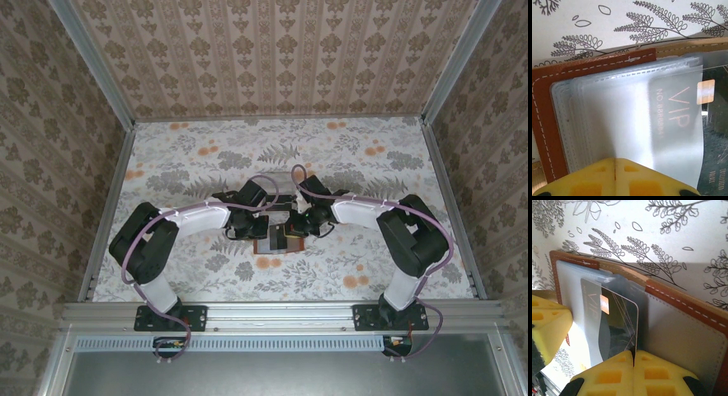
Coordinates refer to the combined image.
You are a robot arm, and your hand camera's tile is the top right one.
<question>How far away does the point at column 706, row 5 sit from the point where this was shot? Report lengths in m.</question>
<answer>0.100 metres from the camera.</answer>
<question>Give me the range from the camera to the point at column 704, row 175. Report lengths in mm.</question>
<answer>Roughly 116 millimetres.</answer>
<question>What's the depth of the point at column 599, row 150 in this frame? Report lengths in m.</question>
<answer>About 0.089 metres from the camera.</answer>
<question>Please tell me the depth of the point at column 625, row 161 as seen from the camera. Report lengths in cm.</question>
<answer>Looks like 8.6 centimetres.</answer>
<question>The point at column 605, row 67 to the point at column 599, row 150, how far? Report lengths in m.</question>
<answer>0.036 metres</answer>
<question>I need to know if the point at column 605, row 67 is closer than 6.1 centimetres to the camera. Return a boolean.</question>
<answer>False</answer>
